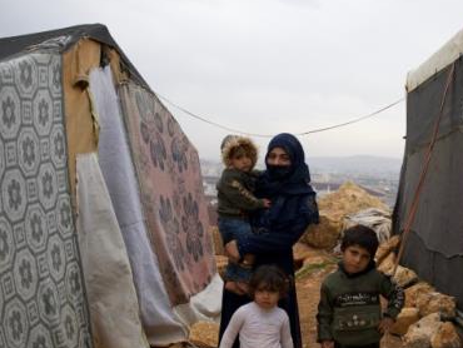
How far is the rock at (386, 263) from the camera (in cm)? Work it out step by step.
Opposite edges: (391, 252), (391, 274)
Real size ≈ 32.4 cm
Size in the image = 274 − 252 = 22 px
Focal length ≈ 480 px
Distance = focal length × real size / size in the image = 480 × 32.4 / 22 = 706.9 cm
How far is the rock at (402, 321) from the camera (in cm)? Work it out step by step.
Opposite edges: (415, 307), (395, 335)
Real size ≈ 33.6 cm
Size in the image = √((415 − 395)² + (335 − 307)²) = 34 px
Distance = focal length × real size / size in the image = 480 × 33.6 / 34 = 474.4 cm
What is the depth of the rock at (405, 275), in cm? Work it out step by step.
Opposite edges: (394, 270), (417, 281)
Real size ≈ 31.8 cm
Size in the image = √((417 − 394)² + (281 − 270)²) = 25 px
Distance = focal length × real size / size in the image = 480 × 31.8 / 25 = 610.6 cm
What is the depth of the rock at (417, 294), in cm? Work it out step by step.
Opposite edges: (404, 305), (433, 288)
Real size ≈ 37.7 cm
Size in the image = √((433 − 404)² + (305 − 288)²) = 34 px
Distance = focal length × real size / size in the image = 480 × 37.7 / 34 = 532.2 cm
